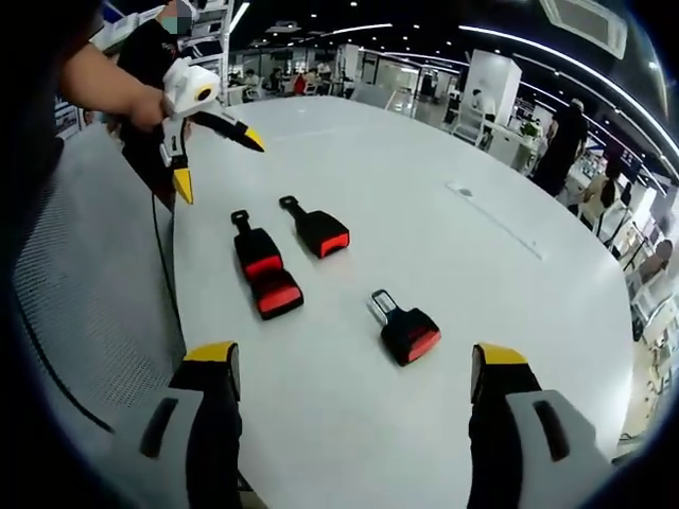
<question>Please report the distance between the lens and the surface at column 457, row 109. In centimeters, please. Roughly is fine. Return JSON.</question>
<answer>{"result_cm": 321}</answer>
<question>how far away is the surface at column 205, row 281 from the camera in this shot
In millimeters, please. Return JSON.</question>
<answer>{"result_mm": 247}</answer>
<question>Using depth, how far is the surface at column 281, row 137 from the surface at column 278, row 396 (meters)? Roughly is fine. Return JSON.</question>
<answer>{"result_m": 0.69}</answer>
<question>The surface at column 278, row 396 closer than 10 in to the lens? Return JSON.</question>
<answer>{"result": true}</answer>
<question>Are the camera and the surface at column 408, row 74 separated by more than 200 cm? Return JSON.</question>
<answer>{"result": true}</answer>
